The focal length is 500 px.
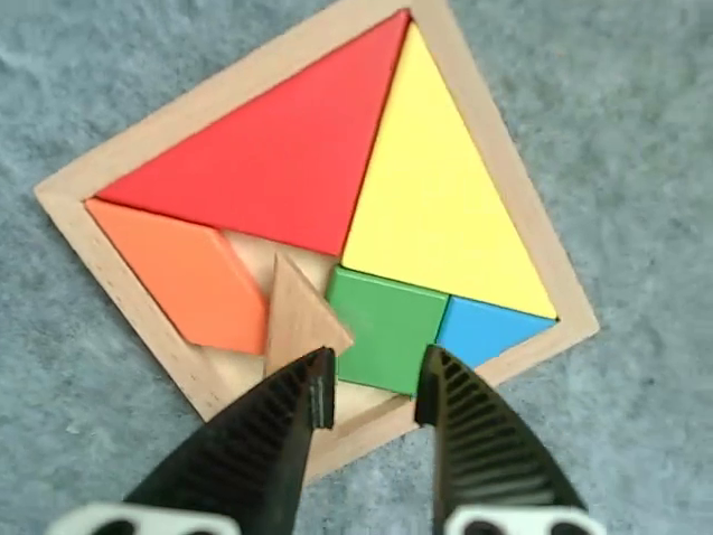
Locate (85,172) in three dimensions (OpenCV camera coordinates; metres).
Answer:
(-0.072, -0.025, 0.137)

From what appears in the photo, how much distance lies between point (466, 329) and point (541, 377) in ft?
0.121

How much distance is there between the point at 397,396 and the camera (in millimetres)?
164

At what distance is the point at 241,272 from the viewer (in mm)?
146

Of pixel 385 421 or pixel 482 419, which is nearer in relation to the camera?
pixel 482 419

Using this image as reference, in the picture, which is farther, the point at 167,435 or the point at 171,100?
the point at 167,435

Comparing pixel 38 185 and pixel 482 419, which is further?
pixel 38 185

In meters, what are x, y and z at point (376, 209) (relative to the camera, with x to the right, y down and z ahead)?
(0.006, -0.016, 0.141)

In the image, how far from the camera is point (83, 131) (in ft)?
0.469

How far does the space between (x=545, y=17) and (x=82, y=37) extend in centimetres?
12.6

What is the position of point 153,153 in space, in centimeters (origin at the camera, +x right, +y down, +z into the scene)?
(-5.4, -3.0, 13.6)

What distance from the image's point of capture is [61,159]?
0.475ft

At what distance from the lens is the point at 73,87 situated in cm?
14.0

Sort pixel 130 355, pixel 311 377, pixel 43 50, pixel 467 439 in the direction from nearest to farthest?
pixel 467 439
pixel 311 377
pixel 43 50
pixel 130 355

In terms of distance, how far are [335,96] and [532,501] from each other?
0.104m

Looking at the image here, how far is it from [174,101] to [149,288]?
0.052 metres

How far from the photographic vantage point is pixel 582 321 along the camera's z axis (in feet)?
0.504

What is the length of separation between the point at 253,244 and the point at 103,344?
0.059 m

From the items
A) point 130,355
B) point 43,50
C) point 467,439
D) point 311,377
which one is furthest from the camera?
point 130,355

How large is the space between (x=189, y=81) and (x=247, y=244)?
0.155 feet

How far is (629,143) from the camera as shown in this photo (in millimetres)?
149

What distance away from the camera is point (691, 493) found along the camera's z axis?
18.0 cm

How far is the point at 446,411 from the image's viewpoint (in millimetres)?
99
